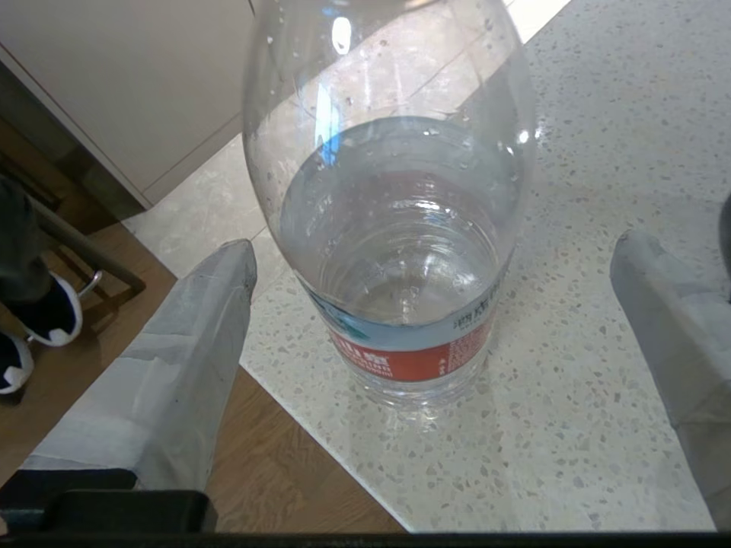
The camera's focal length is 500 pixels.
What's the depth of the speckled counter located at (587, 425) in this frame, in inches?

~8.3in.

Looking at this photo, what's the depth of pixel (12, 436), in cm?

~114.8cm.

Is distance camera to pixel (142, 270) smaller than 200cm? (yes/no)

Yes.

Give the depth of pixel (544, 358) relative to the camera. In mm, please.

~227mm.

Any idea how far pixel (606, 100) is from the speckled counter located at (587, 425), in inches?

~7.5in.

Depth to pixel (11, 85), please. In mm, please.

~1092mm.

